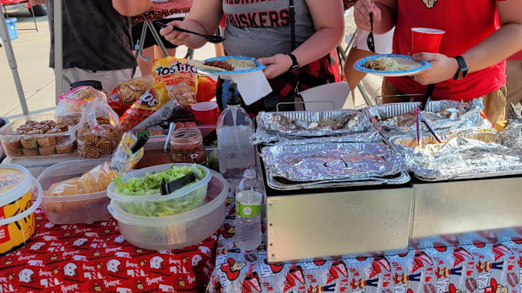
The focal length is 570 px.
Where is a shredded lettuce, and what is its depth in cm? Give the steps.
Location: (154, 188)
Endpoints: (118, 192), (206, 188)
Size in pixels = sqrt((206 - 118)**2 + (192 - 188)**2) = 88 px
True size ~ 21.8 cm
Depth = focal length * true size / size in pixels = 570 * 21.8 / 88 = 141.2 cm
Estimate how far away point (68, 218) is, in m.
1.526
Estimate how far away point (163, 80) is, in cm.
216.8
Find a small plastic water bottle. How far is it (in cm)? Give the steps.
Location: (249, 212)
Endpoints: (247, 249), (249, 169)
Size in pixels = sqrt((249 - 247)**2 + (249 - 169)**2) = 80 px
True size ~ 19.8 cm
Depth = focal length * true size / size in pixels = 570 * 19.8 / 80 = 141.1 cm
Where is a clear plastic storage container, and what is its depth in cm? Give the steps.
Location: (176, 223)
Endpoints: (124, 236), (224, 207)
Size in pixels = sqrt((224 - 124)**2 + (236 - 207)**2) = 104 px
True size ~ 25.8 cm
Depth = focal length * true size / size in pixels = 570 * 25.8 / 104 = 141.4 cm
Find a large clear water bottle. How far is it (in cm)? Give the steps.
Location: (234, 139)
Endpoints: (233, 84), (235, 179)
Size in pixels = sqrt((235 - 233)**2 + (179 - 84)**2) = 95 px
True size ~ 28.9 cm
Depth = focal length * true size / size in pixels = 570 * 28.9 / 95 = 173.4 cm
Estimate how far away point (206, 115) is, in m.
2.005
